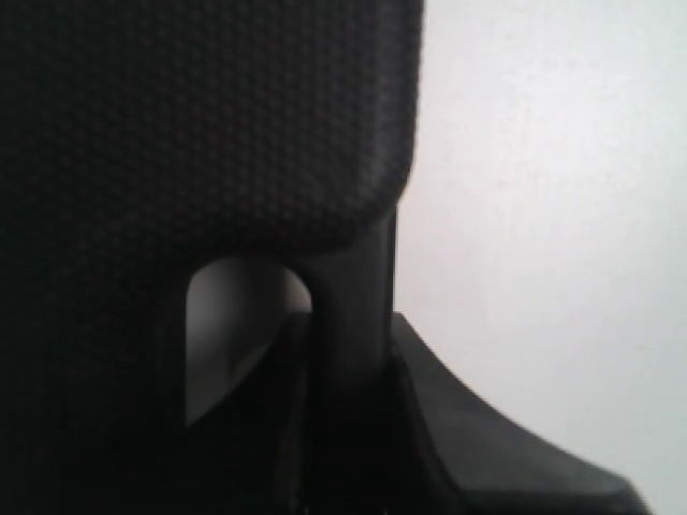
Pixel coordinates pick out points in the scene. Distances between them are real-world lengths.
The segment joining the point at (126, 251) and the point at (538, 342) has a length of 10.8 centimetres.
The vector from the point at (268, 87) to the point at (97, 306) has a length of 3.6 centimetres.
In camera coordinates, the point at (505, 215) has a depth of 13.2 centimetres.
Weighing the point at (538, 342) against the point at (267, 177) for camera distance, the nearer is the point at (267, 177).
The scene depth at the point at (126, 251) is 6.8 centimetres.
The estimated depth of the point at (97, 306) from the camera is 6.9 centimetres.
